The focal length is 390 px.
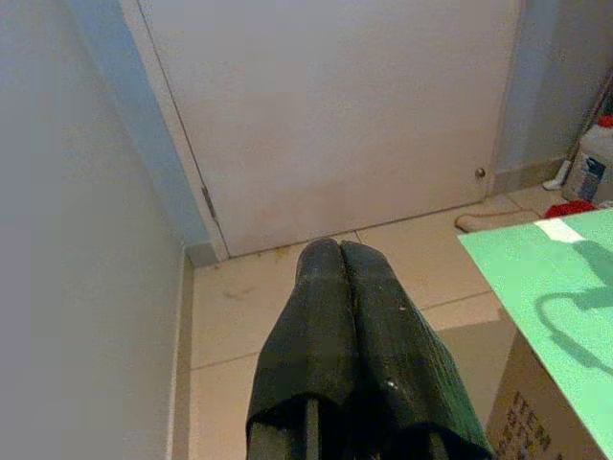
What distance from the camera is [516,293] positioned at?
401mm

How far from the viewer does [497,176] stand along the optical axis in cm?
122.4

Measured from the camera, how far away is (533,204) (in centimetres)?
120.0

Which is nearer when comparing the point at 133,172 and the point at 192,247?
the point at 133,172

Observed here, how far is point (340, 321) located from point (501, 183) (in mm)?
1335

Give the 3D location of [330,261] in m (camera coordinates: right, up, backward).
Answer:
(0.004, -0.006, -0.081)

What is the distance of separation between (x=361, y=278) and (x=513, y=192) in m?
1.355

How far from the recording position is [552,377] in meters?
0.330

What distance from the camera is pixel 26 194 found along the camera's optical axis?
0.507 metres

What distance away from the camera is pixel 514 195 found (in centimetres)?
124.4

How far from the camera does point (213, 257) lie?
1175mm

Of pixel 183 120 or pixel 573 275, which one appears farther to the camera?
pixel 183 120

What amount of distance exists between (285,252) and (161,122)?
1.645 ft

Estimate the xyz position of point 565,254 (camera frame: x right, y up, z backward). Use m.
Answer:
(0.285, -0.025, -0.435)

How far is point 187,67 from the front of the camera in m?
0.867

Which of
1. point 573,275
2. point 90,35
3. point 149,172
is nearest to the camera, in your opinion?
point 573,275

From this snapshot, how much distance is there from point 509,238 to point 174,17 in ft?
2.532

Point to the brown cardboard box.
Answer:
(560,413)
